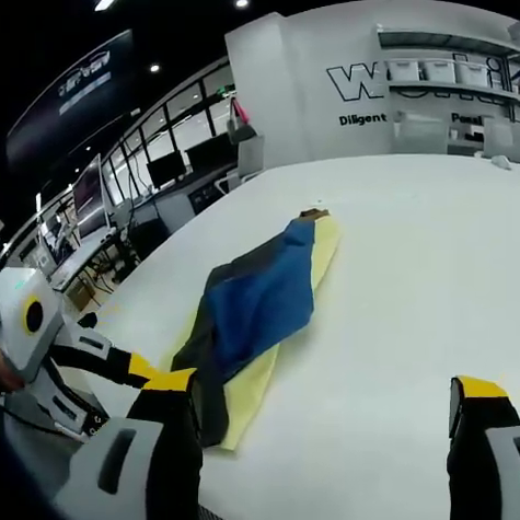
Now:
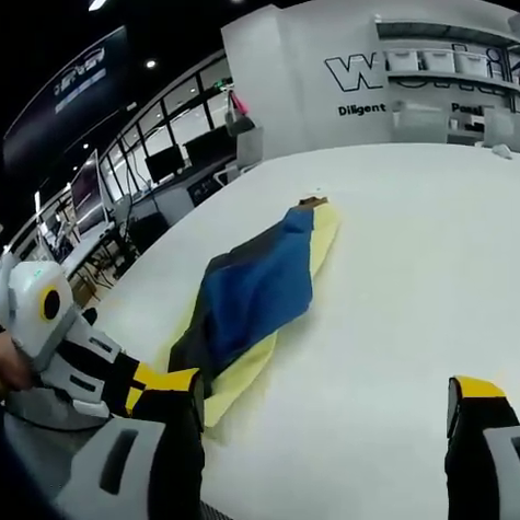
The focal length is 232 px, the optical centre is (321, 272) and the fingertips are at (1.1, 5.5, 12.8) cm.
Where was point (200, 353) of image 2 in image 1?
[204, 365]
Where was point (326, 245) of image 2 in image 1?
[327, 259]
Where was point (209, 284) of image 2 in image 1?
[212, 296]
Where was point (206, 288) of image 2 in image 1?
[209, 300]
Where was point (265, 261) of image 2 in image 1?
[267, 273]
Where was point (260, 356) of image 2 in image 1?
[263, 369]
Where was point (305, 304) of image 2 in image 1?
[307, 317]
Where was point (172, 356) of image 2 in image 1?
[174, 365]
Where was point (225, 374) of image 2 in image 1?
[229, 387]
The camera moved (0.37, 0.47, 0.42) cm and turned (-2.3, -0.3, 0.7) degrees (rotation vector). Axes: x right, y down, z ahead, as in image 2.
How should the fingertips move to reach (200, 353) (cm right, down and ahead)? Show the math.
Same point in image 1: (204, 365)
Lens distortion: too large to triangulate
Depth: about 19.2 cm
Right of the camera: about -11.6 cm
Down from the camera: about 7.8 cm
Offset = (right, down, depth) - fingertips = (-11.6, 7.8, 19.2) - (1.1, 5.5, 12.8) = (-12.7, 2.3, 6.4) cm
Between the fingers? no
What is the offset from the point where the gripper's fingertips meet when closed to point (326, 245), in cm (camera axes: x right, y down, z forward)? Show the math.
Same point in image 1: (327, 259)
Lens distortion: small
Corrected for the turn = (327, 259) rotated by (2.3, 0.3, -0.7) degrees = (328, 250)
Disparity in y = 250 - 245 = 5 px, too small to triangulate
Depth: about 32.7 cm
Right of the camera = (x - centre x) * depth / focal length = (326 - 321) * 32.7 / 232 = 0.7 cm
Down from the camera = (y - centre y) * depth / focal length = (245 - 272) * 32.7 / 232 = -3.8 cm
Offset = (right, down, depth) - fingertips = (0.7, -3.8, 32.7) - (1.1, 5.5, 12.8) = (-0.4, -9.3, 19.9) cm
Between the fingers? no
